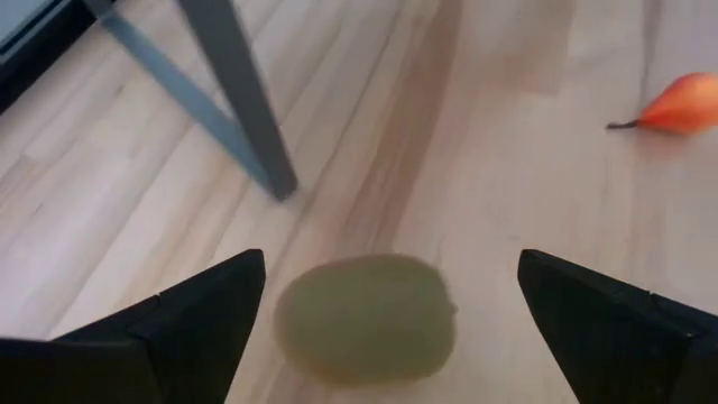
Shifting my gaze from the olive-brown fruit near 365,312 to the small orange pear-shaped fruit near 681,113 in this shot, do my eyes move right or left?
Right.
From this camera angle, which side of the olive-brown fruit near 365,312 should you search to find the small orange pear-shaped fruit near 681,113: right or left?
Right.
